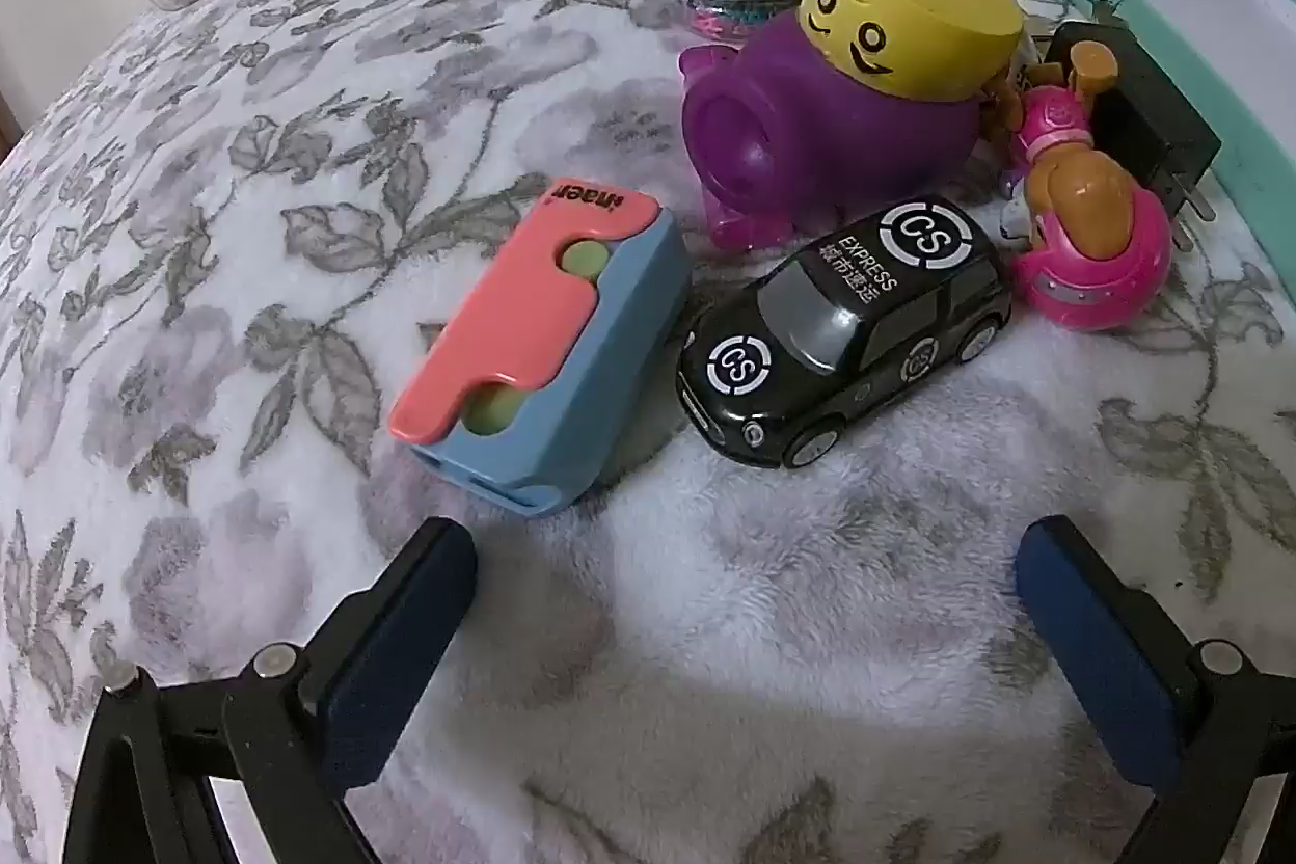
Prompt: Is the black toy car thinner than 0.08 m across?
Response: Yes.

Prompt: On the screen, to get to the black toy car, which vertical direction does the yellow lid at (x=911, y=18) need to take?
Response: down

